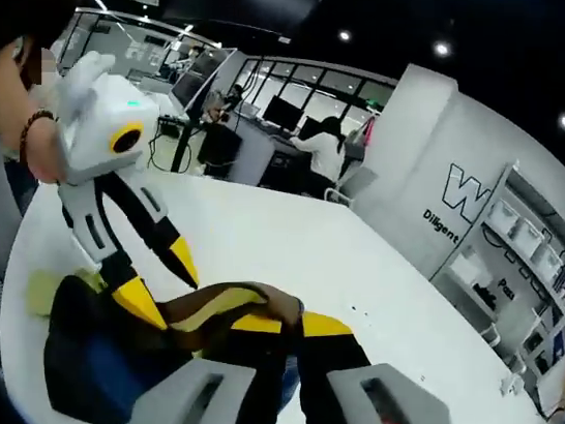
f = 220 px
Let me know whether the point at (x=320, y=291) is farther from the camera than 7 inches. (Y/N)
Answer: Y.
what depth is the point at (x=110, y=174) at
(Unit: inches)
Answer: 5.3
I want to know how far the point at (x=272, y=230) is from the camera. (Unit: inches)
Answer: 20.6
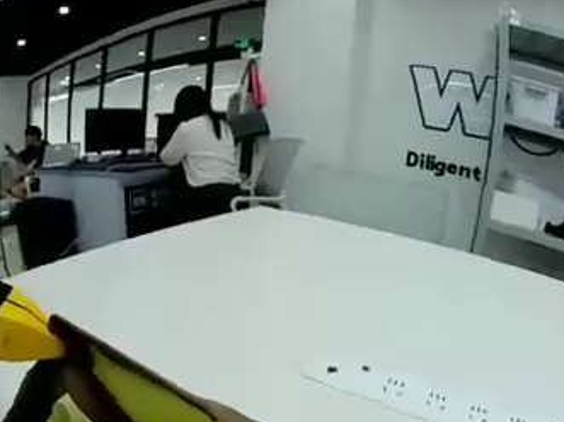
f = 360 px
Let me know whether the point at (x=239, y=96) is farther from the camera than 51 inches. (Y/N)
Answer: Y.
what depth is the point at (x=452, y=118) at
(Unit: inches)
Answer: 86.4
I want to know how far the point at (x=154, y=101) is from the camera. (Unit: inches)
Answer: 159.6
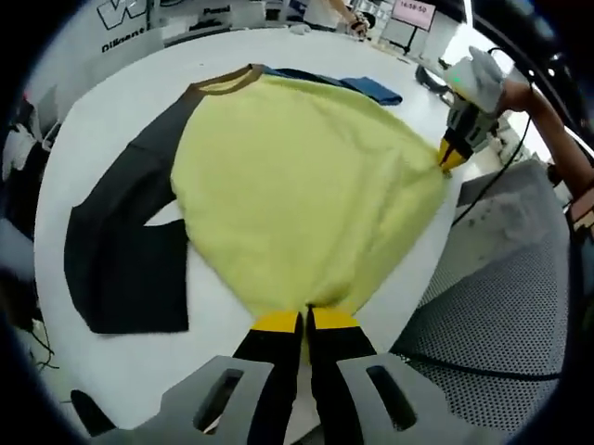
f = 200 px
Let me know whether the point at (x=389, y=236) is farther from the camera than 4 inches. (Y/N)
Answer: Y.
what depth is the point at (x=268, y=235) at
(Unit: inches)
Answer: 6.0
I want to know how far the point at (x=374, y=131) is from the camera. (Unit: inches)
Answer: 9.6
